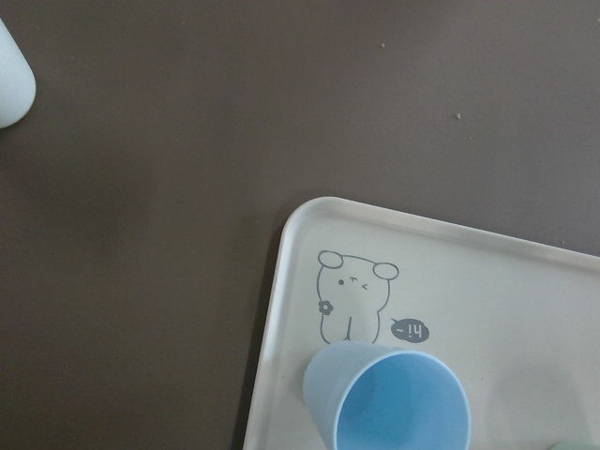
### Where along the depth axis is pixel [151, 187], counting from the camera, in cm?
30 cm

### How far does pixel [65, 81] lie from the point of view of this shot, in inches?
12 in

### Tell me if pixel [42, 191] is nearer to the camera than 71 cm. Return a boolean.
True

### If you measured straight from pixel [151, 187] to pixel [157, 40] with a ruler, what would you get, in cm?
11 cm

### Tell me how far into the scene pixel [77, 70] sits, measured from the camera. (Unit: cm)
30 cm

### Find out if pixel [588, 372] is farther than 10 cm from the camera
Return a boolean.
True

